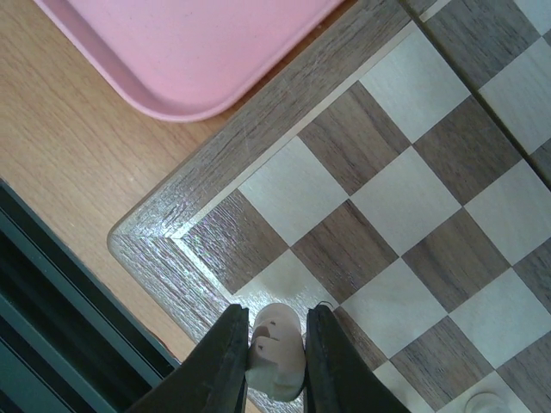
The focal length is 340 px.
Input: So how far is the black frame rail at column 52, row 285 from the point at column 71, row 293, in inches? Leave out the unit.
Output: 0.4
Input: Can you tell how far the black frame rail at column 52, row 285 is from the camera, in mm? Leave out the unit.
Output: 183
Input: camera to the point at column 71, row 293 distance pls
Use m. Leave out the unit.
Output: 0.184
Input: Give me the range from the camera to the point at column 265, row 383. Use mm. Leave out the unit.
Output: 79
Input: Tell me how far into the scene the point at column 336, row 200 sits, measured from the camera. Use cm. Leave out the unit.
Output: 12.8
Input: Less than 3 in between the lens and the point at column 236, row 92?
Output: no
